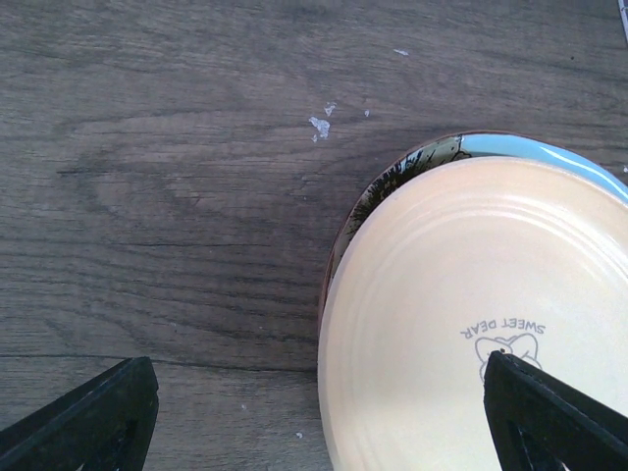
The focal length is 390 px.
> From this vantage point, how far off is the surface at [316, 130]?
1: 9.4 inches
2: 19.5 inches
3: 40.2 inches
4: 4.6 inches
1
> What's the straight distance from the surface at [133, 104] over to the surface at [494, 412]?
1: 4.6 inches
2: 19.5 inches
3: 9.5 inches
3
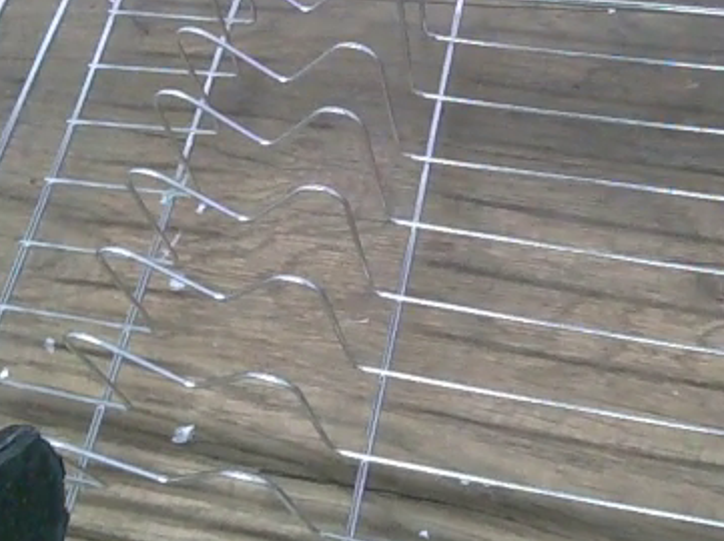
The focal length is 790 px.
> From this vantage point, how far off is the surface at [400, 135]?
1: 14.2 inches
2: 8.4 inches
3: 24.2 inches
1
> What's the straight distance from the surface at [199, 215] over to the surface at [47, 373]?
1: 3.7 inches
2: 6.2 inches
1
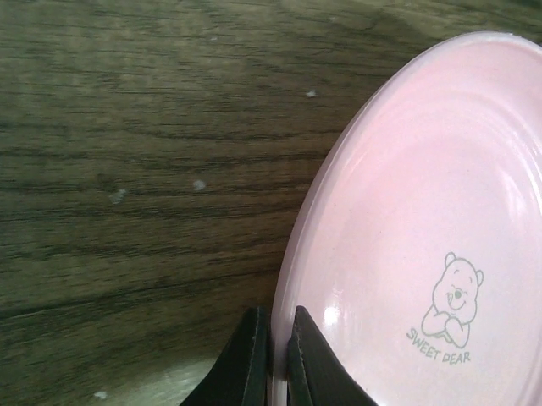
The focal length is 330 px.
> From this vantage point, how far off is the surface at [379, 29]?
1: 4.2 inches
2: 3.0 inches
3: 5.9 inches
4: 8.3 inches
3
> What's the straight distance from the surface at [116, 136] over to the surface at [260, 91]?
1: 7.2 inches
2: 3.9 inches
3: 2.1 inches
3
